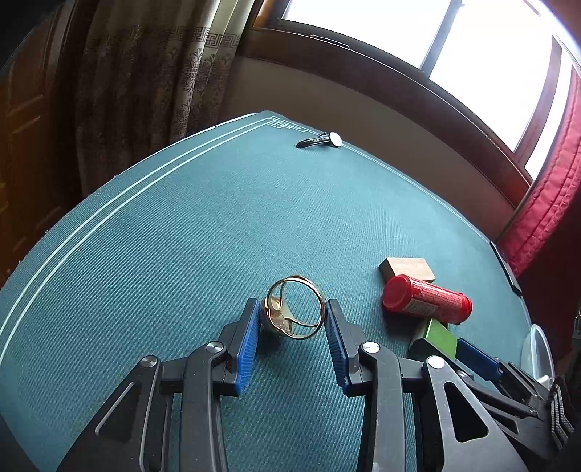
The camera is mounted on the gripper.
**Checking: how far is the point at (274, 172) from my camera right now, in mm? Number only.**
247

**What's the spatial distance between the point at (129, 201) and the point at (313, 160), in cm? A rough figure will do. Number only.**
24

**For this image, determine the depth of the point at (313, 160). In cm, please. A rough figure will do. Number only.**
31

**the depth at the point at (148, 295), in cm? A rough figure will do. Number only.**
11

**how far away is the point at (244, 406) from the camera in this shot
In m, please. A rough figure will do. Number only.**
0.09

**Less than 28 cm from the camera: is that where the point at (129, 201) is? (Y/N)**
Y.

